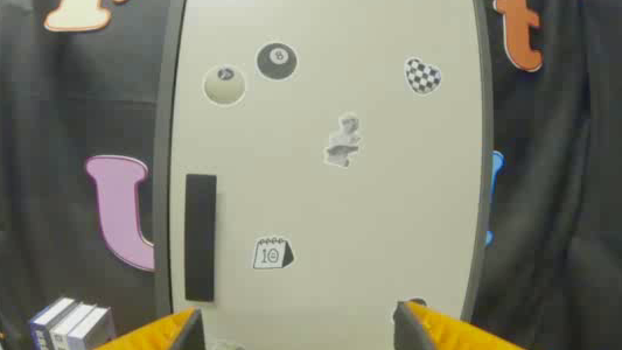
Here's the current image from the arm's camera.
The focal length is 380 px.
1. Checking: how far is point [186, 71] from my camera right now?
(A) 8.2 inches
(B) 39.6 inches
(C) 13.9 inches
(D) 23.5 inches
(C)
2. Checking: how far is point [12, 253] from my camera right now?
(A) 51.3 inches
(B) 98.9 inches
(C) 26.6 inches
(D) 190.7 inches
(C)
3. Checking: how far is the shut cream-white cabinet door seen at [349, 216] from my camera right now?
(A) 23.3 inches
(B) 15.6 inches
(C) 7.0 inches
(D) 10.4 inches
(B)
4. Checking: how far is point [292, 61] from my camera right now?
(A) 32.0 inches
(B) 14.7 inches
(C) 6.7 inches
(B)
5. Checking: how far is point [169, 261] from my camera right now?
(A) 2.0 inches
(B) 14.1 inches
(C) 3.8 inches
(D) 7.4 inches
(B)
